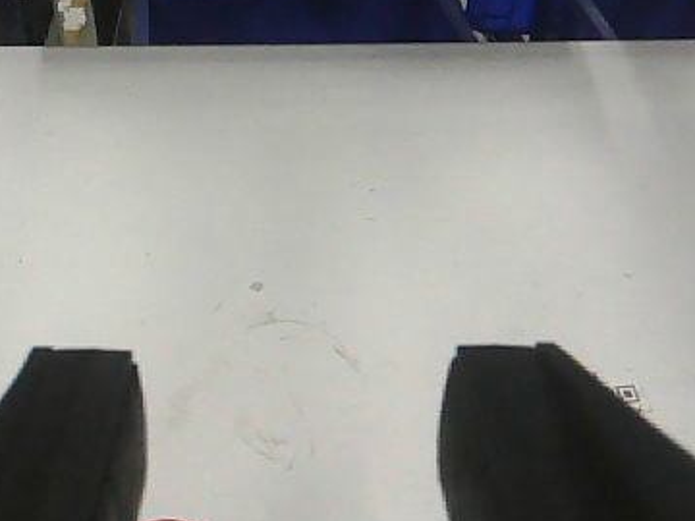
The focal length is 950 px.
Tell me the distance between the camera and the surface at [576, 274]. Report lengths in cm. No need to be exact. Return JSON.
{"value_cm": 43}

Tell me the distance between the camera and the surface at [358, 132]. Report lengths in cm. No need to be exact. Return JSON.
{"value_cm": 48}

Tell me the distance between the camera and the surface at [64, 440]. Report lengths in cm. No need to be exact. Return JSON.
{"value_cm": 9}

